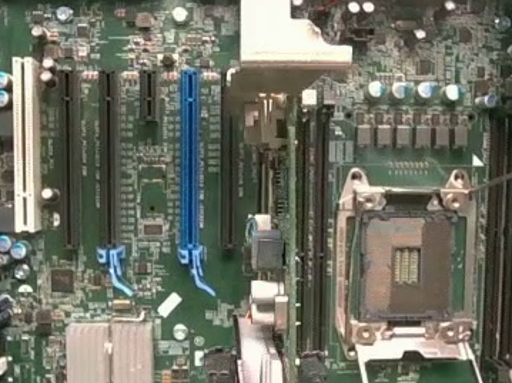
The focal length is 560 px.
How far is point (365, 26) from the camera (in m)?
0.292
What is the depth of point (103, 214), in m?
0.287
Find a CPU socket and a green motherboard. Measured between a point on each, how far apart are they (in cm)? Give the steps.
CPU socket: at (404, 265), depth ≈ 30.0 cm
Green motherboard: at (133, 272), depth ≈ 29.4 cm
Difference in the image plane ≈ 14.4 cm
Depth difference = 30.0 - 29.4 = 0.6 cm
Total distance = √(difference in the image plane² + depth difference²) = √(14.4² + 0.6²) = 14.4 cm
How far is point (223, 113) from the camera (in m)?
0.283
